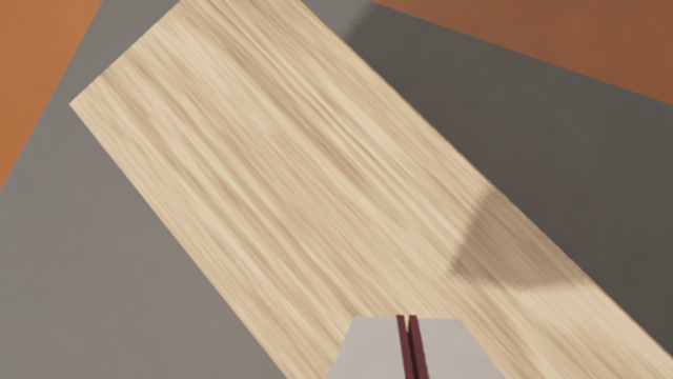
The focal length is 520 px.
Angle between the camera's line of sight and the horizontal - 76 deg
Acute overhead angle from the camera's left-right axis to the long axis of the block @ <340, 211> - 48 deg
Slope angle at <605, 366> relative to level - 0 deg
